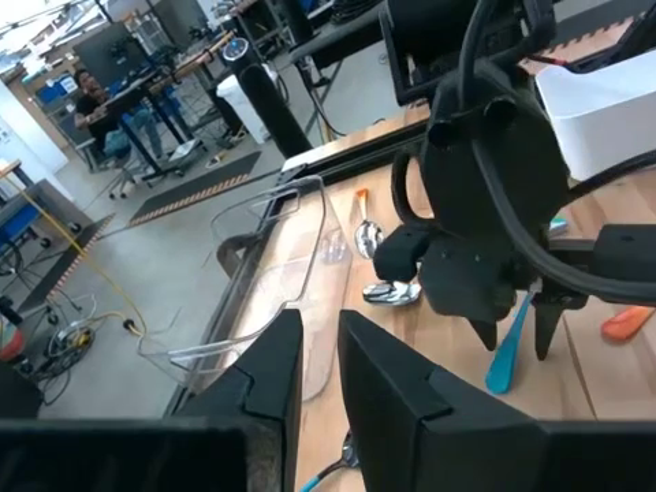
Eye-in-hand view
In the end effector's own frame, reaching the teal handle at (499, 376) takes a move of 6.1 in right, 5.9 in down and 7.3 in forward.
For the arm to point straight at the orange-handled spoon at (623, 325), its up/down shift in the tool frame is 4.0 in down.
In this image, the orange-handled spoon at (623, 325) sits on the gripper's right.
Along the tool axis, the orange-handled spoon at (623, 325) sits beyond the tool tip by 7.1 in.
